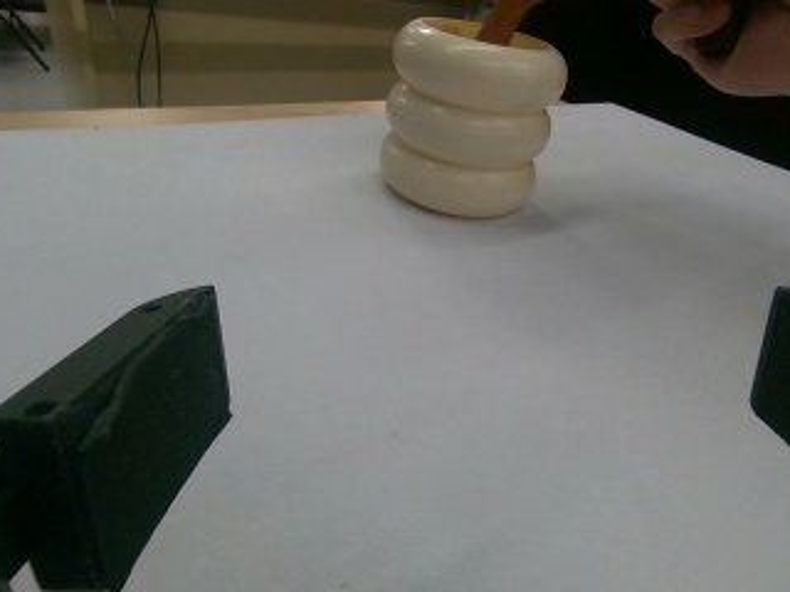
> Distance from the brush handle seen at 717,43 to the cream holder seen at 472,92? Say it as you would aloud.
Fourteen centimetres.
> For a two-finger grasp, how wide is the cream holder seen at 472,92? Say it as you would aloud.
Ten centimetres.
